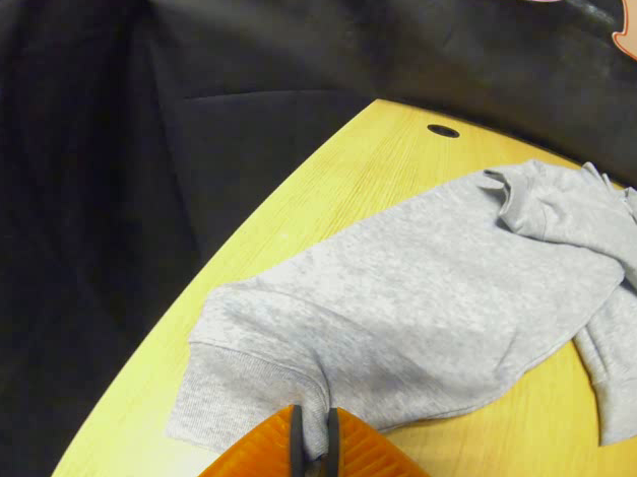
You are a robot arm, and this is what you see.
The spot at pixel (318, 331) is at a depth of 16.4 cm.
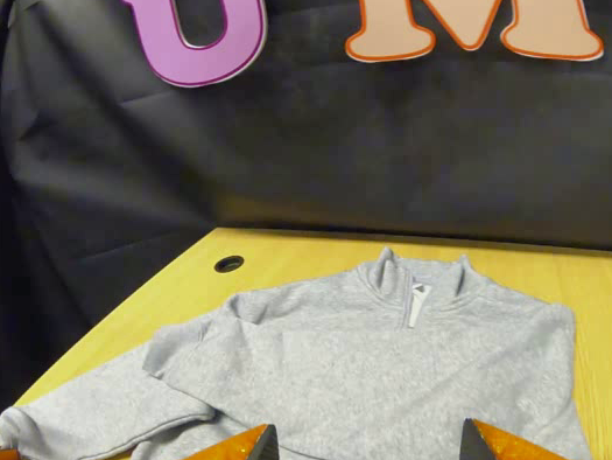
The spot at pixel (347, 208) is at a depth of 62.8 cm.
